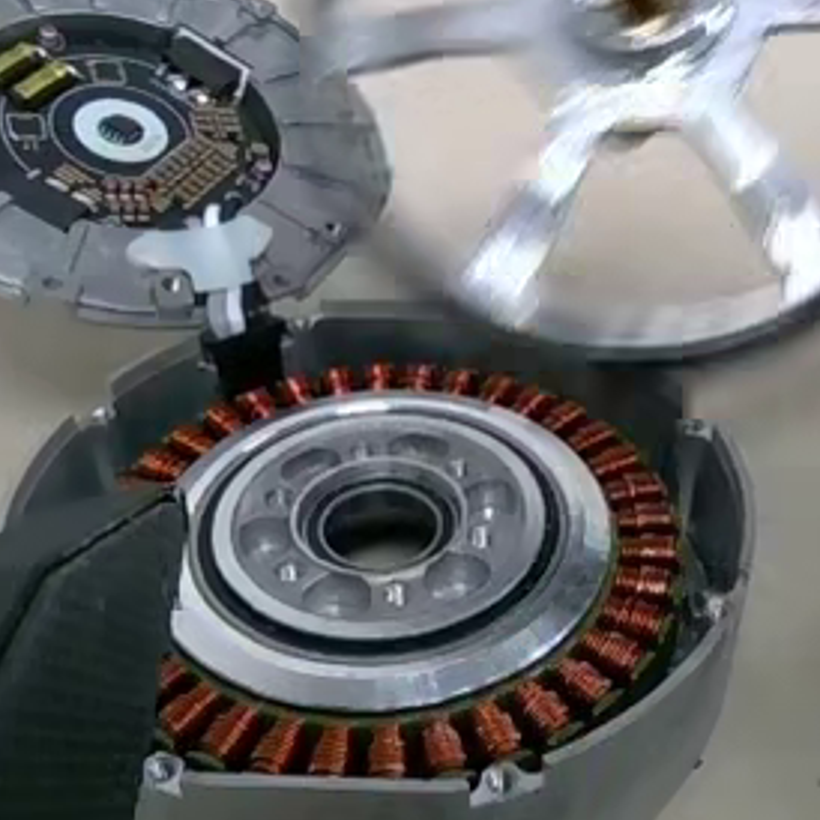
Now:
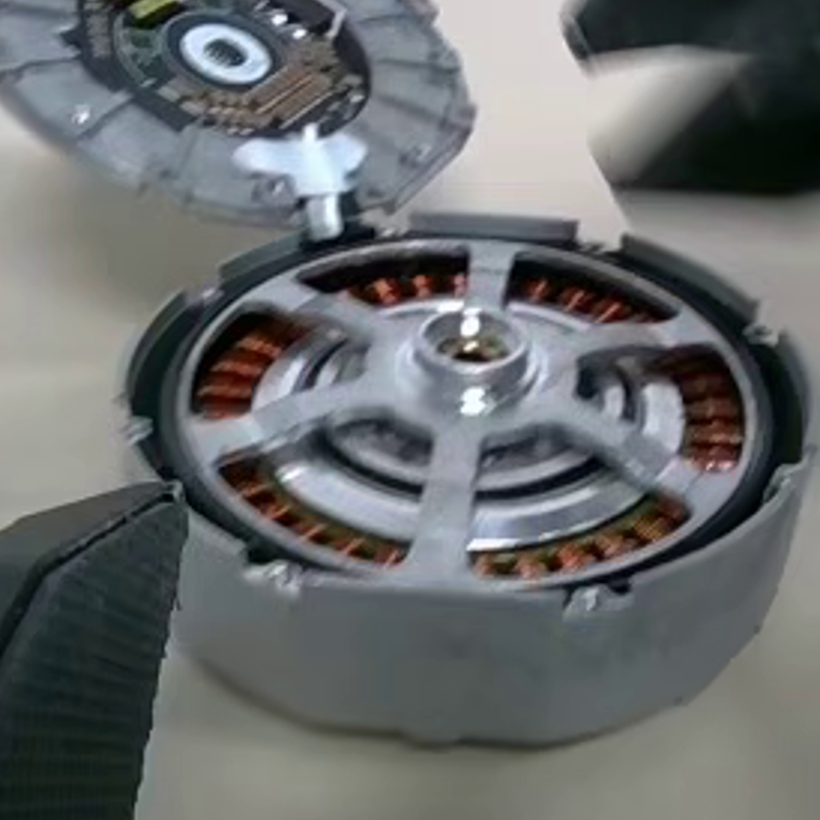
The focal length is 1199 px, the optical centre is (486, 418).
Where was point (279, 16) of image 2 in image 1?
[180, 81]
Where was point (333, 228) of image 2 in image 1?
[237, 326]
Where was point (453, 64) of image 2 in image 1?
[368, 121]
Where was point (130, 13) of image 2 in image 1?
[14, 95]
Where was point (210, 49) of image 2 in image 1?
[104, 126]
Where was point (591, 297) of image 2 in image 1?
[513, 387]
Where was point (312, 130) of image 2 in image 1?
[214, 213]
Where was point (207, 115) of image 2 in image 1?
[101, 203]
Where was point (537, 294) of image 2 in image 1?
[457, 388]
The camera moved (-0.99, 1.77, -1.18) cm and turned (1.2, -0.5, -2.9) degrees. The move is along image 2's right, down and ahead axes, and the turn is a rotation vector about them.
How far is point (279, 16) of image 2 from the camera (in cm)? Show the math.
In image 1: (180, 81)
Lens distortion: small
Corrected for the turn = (180, 81) rotated by (-1.2, 0.5, 2.9) degrees = (209, 94)
Parallax in y = 94 − 16 = 78 px
Pixels from centre = 94 − 418 = -324 px
Depth = (focal length × move down − pixels from centre × move ahead) ÷ parallax = (1199 × 1.77 − (-324) × (-1.18)) ÷ 78 = (2122.23 − 382.32) ÷ 78 = 1739.91 ÷ 78 = 22.3 cm
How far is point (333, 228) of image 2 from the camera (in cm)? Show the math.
In image 1: (237, 326)
Lens distortion: small
Corrected for the turn = (237, 326) rotated by (-1.2, 0.5, 2.9) degrees = (253, 339)
Parallax in y = 339 − 228 = 111 px
Pixels from centre = 339 − 418 = -79 px
Depth = (focal length × move down − pixels from centre × move ahead) ÷ parallax = (1199 × 1.77 − (-79) × (-1.18)) ÷ 111 = (2122.23 − 93.22) ÷ 111 = 2029.01 ÷ 111 = 18.3 cm
